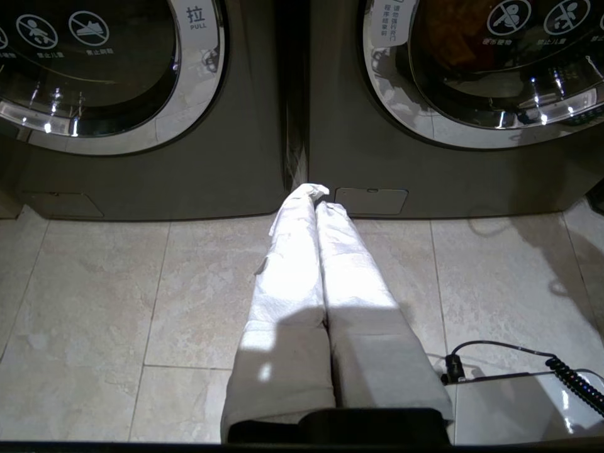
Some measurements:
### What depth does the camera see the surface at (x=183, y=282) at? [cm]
101.1cm

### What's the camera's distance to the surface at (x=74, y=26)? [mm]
574mm

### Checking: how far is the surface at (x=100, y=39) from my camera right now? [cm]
59.5cm

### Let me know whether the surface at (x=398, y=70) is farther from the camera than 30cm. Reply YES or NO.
YES

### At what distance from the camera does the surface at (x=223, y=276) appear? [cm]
101.8cm

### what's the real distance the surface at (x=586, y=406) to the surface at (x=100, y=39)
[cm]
91.8cm

